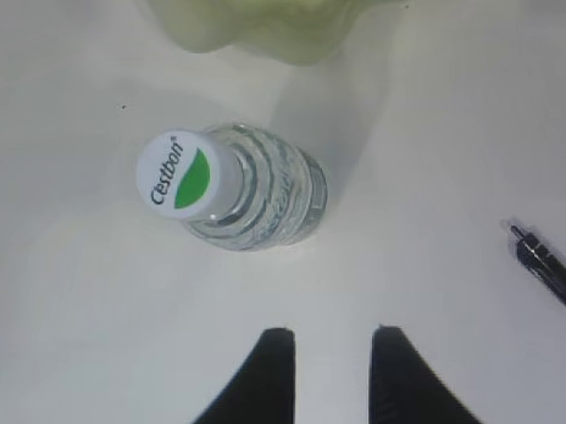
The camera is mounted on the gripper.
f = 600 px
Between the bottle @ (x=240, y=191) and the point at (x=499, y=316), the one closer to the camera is the bottle @ (x=240, y=191).
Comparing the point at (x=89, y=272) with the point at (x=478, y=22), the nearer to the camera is the point at (x=478, y=22).
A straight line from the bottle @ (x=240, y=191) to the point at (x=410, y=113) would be 17.8 cm long.
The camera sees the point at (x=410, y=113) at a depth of 36.5 cm.
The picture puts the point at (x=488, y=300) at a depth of 35.3 cm.
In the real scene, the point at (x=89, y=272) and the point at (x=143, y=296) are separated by 4.1 cm, point to point.
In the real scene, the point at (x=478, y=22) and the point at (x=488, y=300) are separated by 16.7 cm, point to point.
